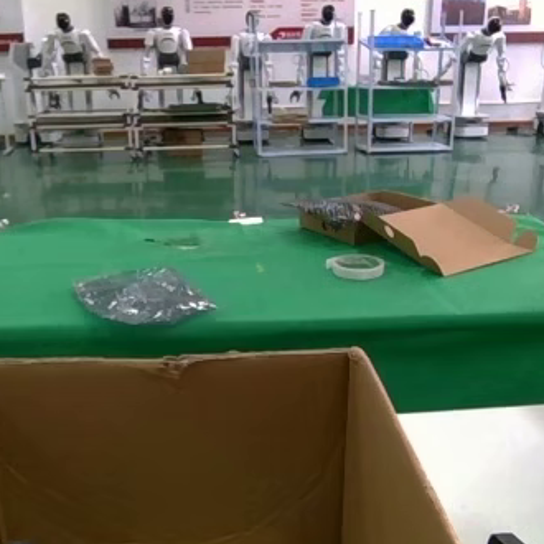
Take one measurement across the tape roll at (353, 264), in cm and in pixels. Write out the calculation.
Actual size ≈ 9.3 cm
Edges: (327, 267), (384, 267)
Size in pixels = 384 - 327 = 57 px
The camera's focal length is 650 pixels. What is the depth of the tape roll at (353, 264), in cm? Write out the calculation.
Depth = focal length × actual size / size in pixels = 650 × 9.3 / 57 = 106.1 cm
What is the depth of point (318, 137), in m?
6.606
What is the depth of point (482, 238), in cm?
117.1
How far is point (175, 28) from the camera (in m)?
6.628
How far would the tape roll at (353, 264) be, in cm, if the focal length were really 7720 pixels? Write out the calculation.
Depth = focal length × actual size / size in pixels = 7720 × 9.3 / 57 = 1259.6 cm
